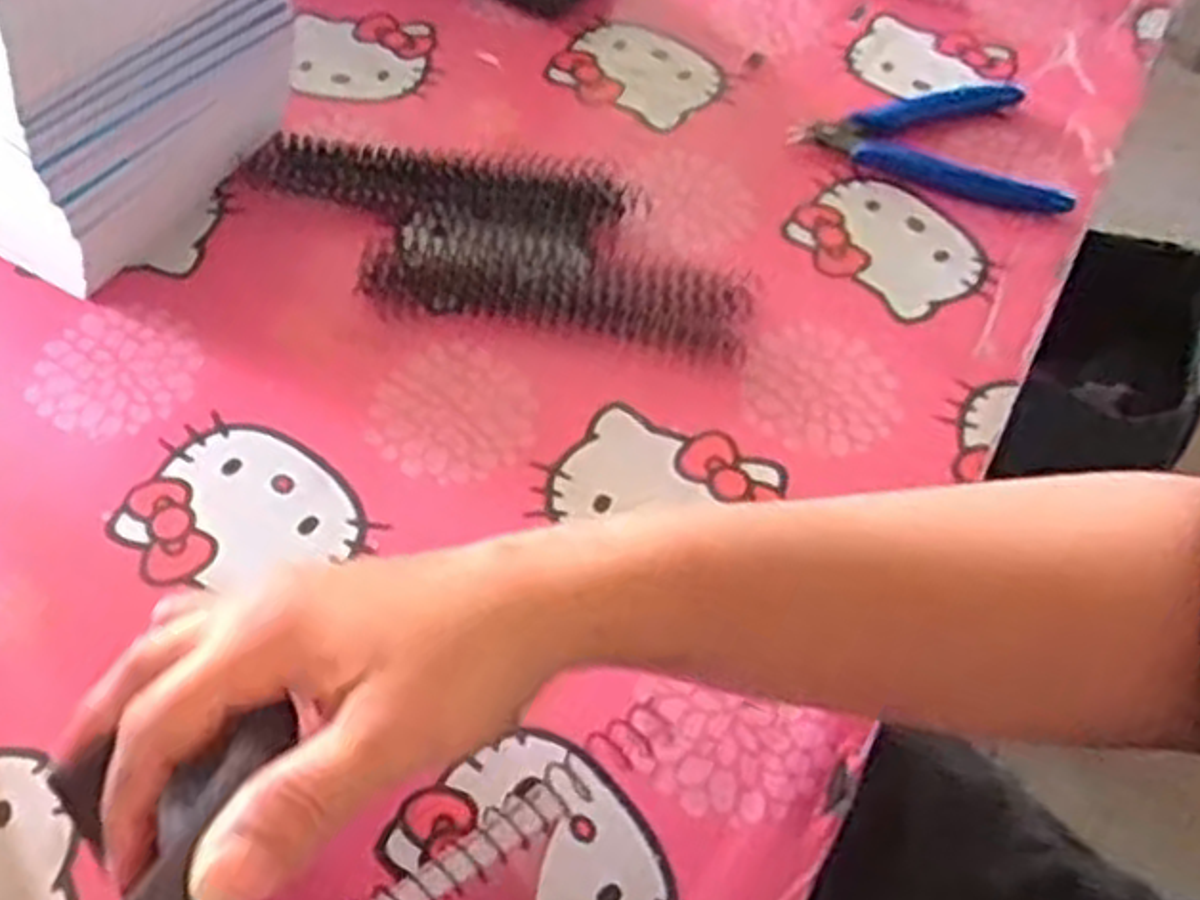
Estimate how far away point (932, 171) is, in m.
0.584
